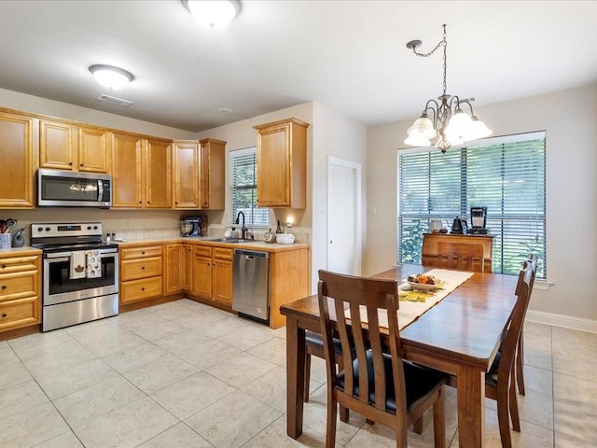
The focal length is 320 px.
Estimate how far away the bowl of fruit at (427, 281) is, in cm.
219.5
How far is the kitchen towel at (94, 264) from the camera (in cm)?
373.2
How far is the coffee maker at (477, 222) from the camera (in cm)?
378.1
